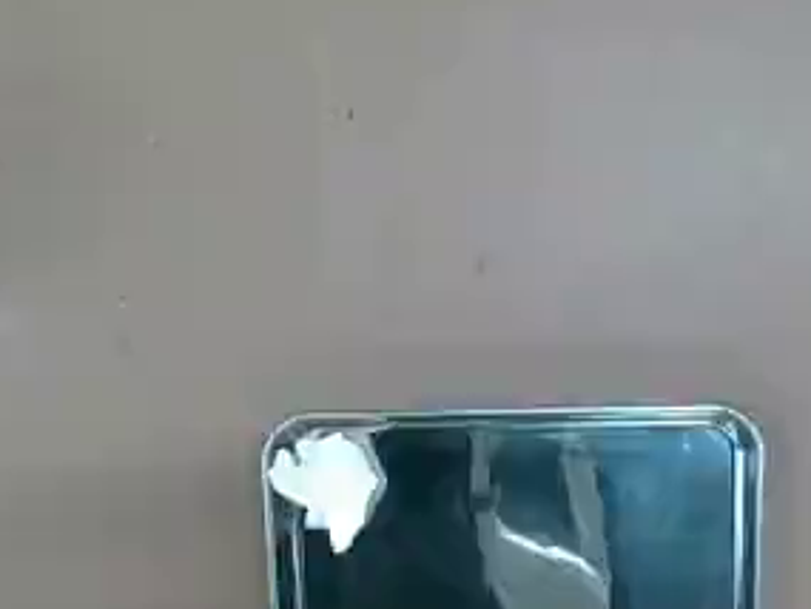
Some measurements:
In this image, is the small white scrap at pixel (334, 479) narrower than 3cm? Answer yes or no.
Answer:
no
